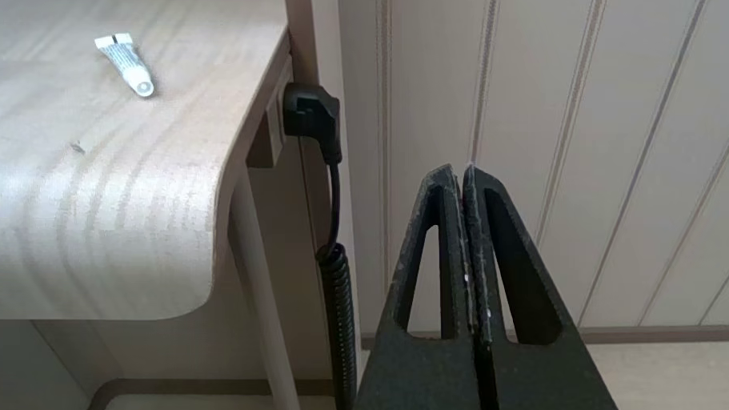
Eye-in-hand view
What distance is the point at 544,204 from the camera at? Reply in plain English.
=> The point at 544,204 is at a depth of 79.4 cm.
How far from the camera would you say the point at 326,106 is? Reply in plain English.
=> The distance between the camera and the point at 326,106 comes out to 35.5 cm.
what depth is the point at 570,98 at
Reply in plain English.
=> From where the picture was taken, the point at 570,98 is about 66.7 cm away.
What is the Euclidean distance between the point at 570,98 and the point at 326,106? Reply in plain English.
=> The point at 570,98 and the point at 326,106 are 44.1 cm apart.
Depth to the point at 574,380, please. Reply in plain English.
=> The point at 574,380 lies at roughly 7.4 cm from the camera.
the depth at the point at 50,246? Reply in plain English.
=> Along the camera's viewing axis, the point at 50,246 is 23.9 cm out.
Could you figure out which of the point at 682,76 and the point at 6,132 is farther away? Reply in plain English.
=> Checking the point at 682,76 against the point at 6,132, the farther from the camera turns out to be the point at 682,76.
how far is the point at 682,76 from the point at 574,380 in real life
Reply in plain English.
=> The vector from the point at 574,380 to the point at 682,76 has a length of 70.5 cm.
